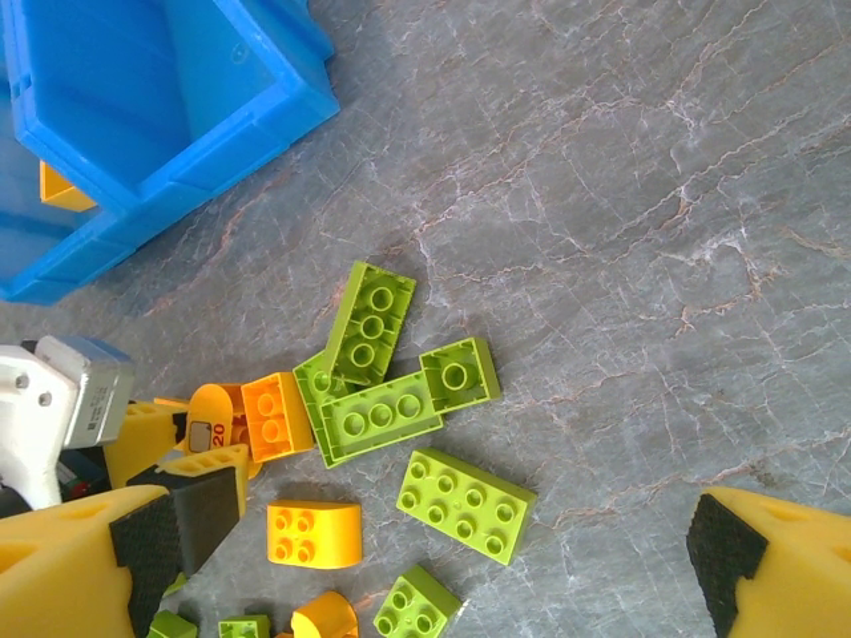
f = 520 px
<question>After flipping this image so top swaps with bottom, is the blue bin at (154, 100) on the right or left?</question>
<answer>left</answer>
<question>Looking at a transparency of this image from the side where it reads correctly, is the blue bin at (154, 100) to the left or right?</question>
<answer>left</answer>
